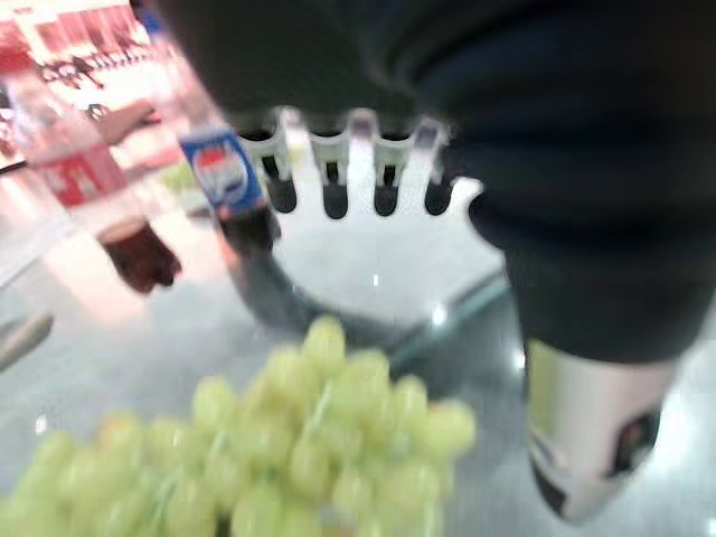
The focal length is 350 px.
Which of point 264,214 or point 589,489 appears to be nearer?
point 589,489

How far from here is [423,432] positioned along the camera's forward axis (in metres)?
0.172

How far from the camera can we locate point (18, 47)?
0.847ft

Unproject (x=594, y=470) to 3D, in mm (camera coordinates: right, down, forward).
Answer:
(49, 39, 75)

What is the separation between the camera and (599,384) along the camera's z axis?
62 mm

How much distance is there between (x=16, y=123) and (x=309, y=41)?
345mm

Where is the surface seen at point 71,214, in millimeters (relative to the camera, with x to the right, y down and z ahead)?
(-277, -71, 334)

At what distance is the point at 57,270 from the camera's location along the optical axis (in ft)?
1.497

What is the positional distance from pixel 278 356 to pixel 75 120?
0.961 ft

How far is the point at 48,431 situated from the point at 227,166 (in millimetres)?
266

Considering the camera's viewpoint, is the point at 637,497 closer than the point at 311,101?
No

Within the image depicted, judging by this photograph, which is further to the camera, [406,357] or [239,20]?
[406,357]

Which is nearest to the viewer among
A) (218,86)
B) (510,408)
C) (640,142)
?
(640,142)

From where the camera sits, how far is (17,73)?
26.1 centimetres

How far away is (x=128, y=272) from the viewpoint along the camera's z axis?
388mm

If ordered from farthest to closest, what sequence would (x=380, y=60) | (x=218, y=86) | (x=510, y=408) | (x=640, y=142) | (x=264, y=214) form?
(x=264, y=214) → (x=510, y=408) → (x=218, y=86) → (x=380, y=60) → (x=640, y=142)

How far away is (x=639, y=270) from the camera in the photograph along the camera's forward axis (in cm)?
4.8

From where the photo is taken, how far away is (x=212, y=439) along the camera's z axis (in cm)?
18.3

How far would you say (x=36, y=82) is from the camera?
27.3cm

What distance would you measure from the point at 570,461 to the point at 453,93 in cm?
7.8

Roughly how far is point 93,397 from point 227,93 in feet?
1.017

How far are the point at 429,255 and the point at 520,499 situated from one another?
22.5 centimetres

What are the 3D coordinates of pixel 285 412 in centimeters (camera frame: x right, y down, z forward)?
(-4.1, 6.4, 18.4)
